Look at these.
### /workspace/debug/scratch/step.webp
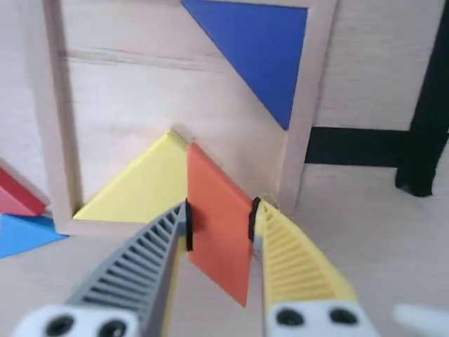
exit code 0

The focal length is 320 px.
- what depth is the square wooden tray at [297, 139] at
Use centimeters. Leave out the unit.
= 14.7
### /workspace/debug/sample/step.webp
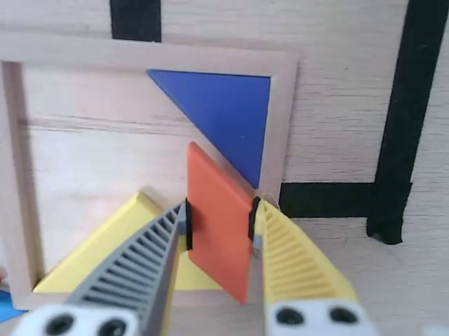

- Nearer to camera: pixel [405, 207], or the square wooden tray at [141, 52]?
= square wooden tray at [141, 52]
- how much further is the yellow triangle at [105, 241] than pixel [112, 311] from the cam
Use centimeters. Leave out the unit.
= 7.8
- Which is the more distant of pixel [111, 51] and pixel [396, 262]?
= pixel [396, 262]
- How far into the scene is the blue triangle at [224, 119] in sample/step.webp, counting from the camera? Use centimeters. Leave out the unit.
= 13.5
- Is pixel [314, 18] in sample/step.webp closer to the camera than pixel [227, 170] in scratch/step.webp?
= Yes.
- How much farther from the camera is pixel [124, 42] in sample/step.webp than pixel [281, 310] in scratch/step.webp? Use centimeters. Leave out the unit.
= 4.5
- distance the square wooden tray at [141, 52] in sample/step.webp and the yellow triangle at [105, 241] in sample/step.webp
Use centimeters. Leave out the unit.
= 8.6
